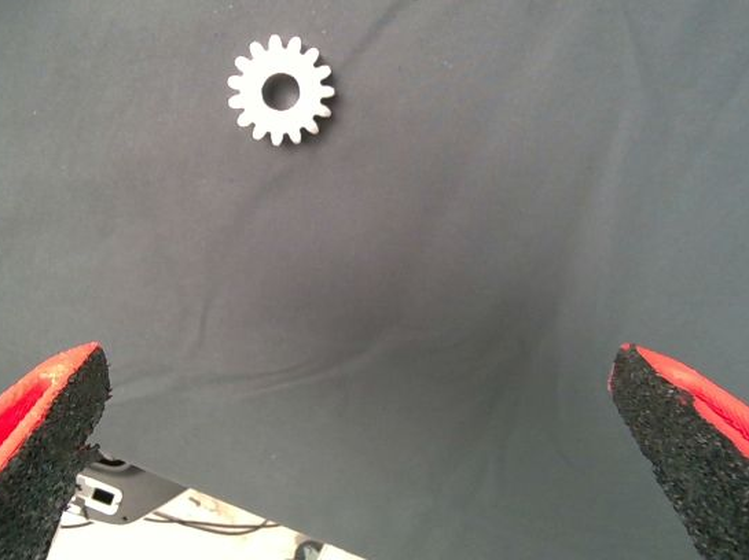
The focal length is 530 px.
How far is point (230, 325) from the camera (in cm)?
25.8
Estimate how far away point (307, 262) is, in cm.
24.8
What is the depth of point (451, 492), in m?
0.277
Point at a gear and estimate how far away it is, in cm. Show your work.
Pixel: (275, 62)
Endpoints: (235, 89), (333, 89)
Apparent size = 333 - 235 = 98 px
True size: about 3.8 cm
Depth = focal length * true size / apparent size = 530 * 3.8 / 98 = 20.6 cm
